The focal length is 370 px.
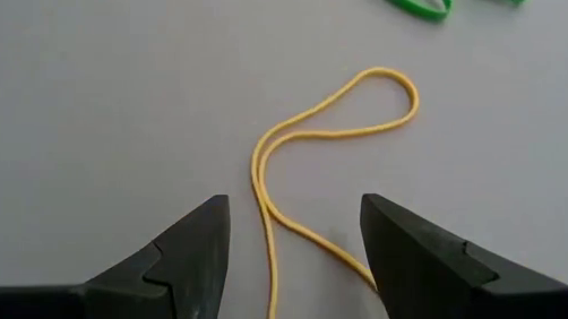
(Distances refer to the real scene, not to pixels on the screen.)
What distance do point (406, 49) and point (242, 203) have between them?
105 mm

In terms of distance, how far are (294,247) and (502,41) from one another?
0.141 m

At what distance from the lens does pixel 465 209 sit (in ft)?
0.453

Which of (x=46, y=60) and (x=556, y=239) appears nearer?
(x=556, y=239)

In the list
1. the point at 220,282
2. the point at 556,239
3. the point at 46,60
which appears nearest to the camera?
the point at 220,282

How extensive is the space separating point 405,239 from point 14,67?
17.1cm

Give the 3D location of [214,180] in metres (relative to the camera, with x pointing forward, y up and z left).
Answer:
(0.136, -0.008, 0.026)

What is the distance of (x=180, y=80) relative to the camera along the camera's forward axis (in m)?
0.155

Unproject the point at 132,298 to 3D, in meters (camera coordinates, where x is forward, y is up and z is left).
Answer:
(0.043, -0.016, 0.018)

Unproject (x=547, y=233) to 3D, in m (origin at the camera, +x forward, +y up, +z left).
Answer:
(0.136, -0.026, -0.093)

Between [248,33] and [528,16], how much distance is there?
0.457 feet

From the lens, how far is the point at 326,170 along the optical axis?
0.464ft

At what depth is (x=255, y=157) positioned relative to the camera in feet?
0.459

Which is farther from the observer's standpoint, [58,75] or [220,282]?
[58,75]

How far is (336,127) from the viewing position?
5.92 inches

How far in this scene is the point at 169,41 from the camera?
16.5cm

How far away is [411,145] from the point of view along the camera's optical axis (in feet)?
0.488

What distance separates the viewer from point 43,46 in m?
0.159

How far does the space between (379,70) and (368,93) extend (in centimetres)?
1.3

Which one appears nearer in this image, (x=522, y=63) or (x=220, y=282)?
(x=220, y=282)

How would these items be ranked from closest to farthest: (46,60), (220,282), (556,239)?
(220,282) < (556,239) < (46,60)

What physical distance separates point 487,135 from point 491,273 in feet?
0.340

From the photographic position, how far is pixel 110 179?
0.438 ft
